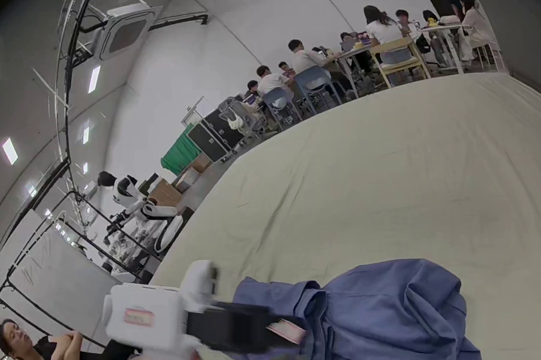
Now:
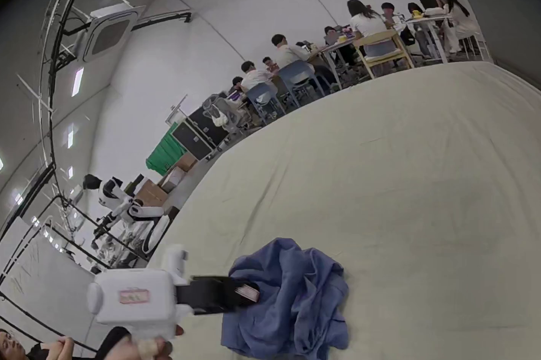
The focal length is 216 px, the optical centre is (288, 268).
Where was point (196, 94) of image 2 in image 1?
[212, 96]
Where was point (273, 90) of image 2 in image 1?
[289, 95]
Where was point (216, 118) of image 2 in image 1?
[232, 121]
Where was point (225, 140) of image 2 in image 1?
[240, 143]
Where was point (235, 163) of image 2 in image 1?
[251, 168]
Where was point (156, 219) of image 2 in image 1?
[169, 219]
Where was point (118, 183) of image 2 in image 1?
[133, 181]
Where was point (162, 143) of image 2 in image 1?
[177, 144]
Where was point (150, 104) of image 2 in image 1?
[166, 104]
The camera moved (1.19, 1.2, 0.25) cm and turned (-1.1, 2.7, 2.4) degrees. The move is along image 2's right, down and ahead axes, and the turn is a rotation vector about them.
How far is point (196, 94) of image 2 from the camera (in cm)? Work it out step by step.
In image 1: (212, 96)
Lens distortion: too large to triangulate
Depth ≈ 496.4 cm
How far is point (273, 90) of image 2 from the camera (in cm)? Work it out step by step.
In image 1: (289, 95)
Lens distortion: too large to triangulate
Depth ≈ 265.8 cm
